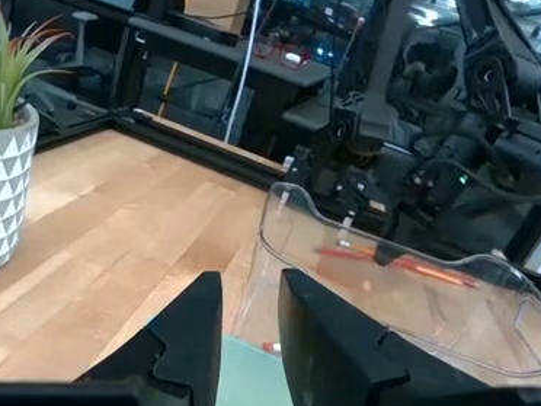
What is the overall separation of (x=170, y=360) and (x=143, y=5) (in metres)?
1.337

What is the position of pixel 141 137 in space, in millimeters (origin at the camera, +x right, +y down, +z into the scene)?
(-212, -107, 753)

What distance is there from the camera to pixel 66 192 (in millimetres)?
503

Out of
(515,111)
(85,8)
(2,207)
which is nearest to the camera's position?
(2,207)

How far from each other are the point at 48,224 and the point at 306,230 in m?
0.320

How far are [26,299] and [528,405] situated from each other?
367mm

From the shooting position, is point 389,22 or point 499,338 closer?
point 499,338

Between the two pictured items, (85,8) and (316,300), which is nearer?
(316,300)

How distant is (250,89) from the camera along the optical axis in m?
1.052

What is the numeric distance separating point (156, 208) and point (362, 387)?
1.682ft

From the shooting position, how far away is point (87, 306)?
1.171 feet

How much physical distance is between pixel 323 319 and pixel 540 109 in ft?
1.960

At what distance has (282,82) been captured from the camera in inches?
40.79

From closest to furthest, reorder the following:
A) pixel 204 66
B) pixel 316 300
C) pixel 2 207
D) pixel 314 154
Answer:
pixel 316 300 < pixel 2 207 < pixel 314 154 < pixel 204 66

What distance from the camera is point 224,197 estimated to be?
0.662m

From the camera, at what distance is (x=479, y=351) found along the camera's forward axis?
0.520m

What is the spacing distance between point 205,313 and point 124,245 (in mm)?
398

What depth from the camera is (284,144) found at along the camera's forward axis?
3.510 feet

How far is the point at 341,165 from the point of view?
728 millimetres

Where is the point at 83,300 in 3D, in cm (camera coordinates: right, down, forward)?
(-15.1, 7.9, 36.1)

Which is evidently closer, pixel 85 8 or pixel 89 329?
pixel 89 329

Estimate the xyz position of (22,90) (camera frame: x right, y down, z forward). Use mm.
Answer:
(-189, -86, 337)

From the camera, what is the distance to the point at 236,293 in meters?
0.455
